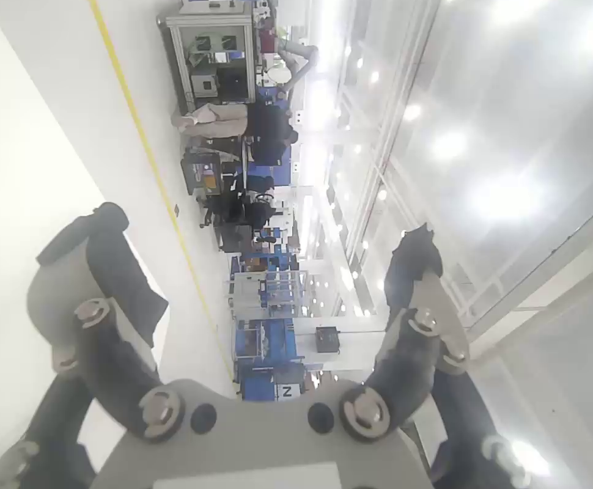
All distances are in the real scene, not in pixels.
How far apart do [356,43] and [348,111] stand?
1.276m

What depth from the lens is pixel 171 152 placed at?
2694 mm

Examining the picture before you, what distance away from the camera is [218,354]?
4595mm

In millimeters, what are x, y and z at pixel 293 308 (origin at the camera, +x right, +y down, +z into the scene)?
(-105, 1377, 6162)

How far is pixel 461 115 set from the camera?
4.247 meters

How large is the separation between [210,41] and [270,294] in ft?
14.898

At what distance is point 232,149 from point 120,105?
1650mm

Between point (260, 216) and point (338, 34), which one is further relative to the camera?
point (338, 34)

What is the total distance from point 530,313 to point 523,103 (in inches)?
119.21

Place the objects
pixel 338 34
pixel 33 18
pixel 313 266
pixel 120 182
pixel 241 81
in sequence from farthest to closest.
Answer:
1. pixel 313 266
2. pixel 338 34
3. pixel 241 81
4. pixel 120 182
5. pixel 33 18

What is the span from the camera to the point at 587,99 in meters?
2.946

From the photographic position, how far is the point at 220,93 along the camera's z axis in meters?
2.992

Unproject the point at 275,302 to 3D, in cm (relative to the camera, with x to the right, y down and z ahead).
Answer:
(-49.2, 120.5, 591.4)

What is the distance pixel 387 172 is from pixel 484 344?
11.687 feet

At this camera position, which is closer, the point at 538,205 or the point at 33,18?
the point at 33,18

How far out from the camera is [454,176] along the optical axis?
463.6cm

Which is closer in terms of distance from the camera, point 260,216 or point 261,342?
point 260,216

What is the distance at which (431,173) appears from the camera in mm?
5027

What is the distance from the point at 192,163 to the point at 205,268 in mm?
1529

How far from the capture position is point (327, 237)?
6531 mm

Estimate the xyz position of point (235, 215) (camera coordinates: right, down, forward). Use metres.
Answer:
(-1.033, -0.500, 4.407)

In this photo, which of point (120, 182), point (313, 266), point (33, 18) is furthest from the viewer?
point (313, 266)

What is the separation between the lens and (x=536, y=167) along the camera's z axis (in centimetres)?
355.5
